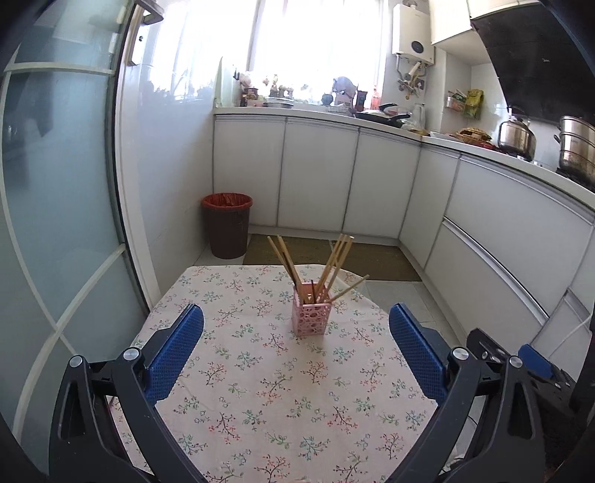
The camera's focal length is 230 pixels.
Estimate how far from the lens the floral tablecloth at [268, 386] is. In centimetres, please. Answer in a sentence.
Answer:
The floral tablecloth at [268, 386] lies at roughly 36.5 cm from the camera.
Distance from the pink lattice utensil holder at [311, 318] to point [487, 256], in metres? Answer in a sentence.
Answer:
A straight line from point [487, 256] to the pink lattice utensil holder at [311, 318] would be 0.719 m long.
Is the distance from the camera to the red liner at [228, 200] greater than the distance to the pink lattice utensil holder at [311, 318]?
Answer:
yes
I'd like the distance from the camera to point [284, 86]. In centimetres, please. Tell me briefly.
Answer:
The z-distance from the camera to point [284, 86] is 148.8 cm.
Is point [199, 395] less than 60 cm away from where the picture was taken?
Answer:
yes
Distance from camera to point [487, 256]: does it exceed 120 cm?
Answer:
no
